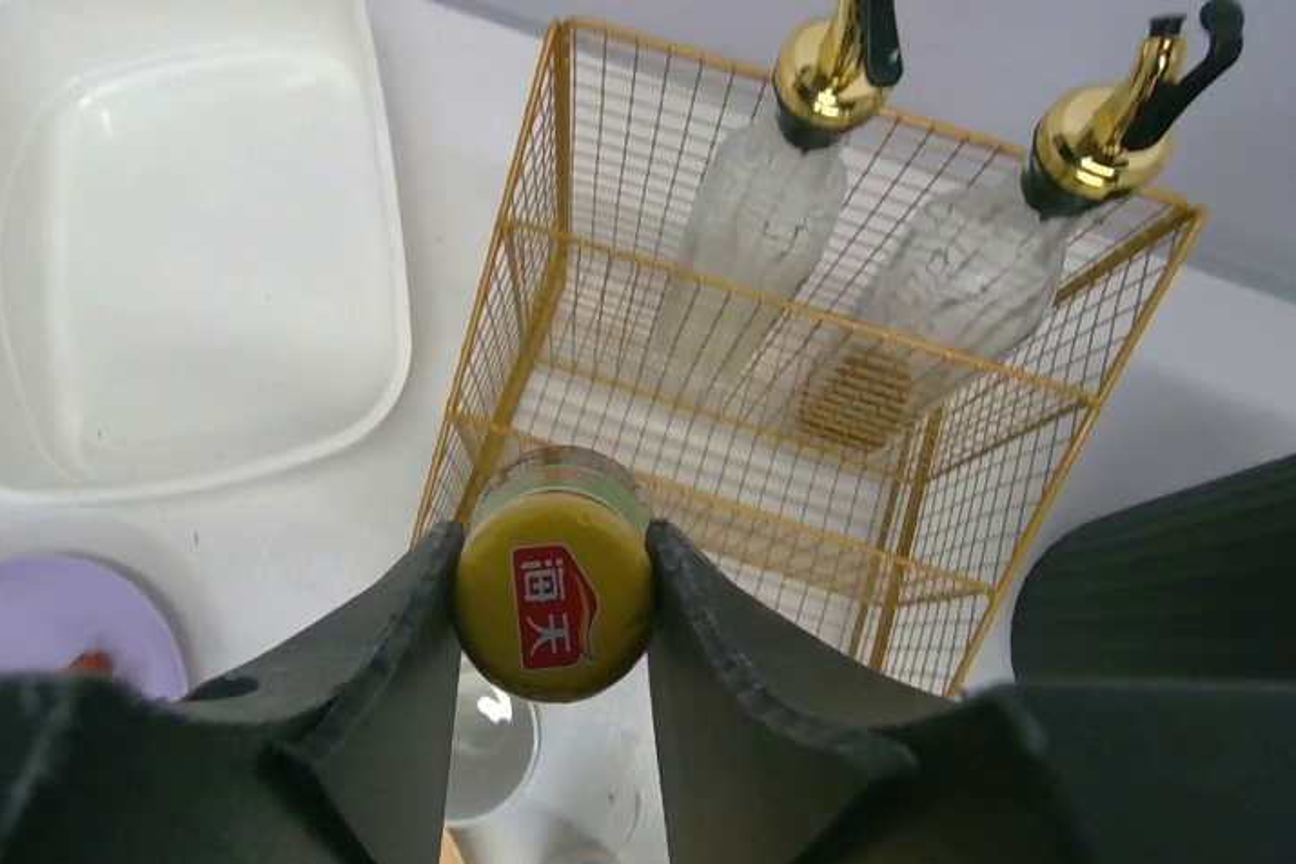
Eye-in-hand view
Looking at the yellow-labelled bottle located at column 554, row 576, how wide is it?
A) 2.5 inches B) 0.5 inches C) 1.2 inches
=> C)
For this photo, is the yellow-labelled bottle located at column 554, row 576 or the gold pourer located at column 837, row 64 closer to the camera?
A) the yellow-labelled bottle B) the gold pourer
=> A)
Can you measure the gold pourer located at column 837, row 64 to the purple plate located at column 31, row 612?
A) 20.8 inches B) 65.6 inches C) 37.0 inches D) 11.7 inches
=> A)
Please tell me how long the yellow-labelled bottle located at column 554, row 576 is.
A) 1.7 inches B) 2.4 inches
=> A)
